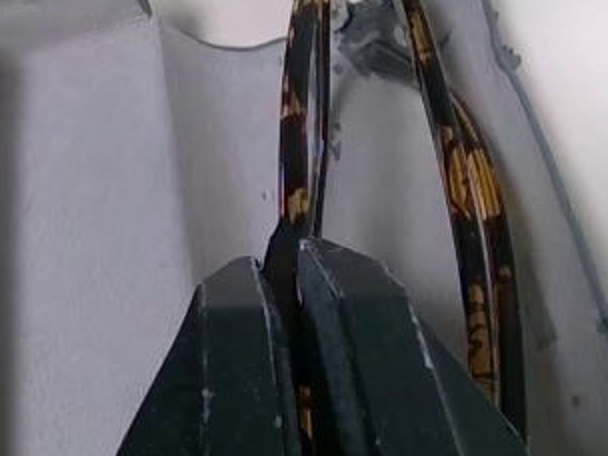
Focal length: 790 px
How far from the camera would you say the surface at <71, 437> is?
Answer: 129 millimetres or so.
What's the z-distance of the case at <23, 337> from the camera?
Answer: Estimated at 137 millimetres.
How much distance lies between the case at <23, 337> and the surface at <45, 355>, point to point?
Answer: Best guess: 6 millimetres.
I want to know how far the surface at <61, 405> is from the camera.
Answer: Estimated at 132 millimetres.
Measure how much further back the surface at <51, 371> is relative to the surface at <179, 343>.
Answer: 60 millimetres farther.
